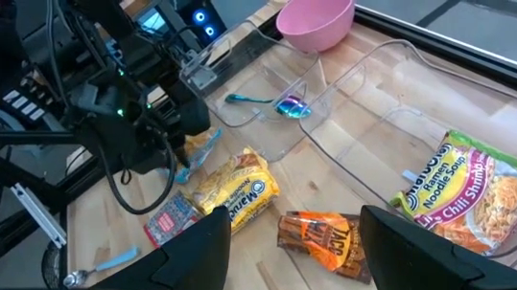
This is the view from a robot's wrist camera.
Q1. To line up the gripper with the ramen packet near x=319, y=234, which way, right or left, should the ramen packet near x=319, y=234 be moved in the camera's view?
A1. Left

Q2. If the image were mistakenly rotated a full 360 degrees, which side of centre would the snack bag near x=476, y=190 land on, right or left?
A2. Right

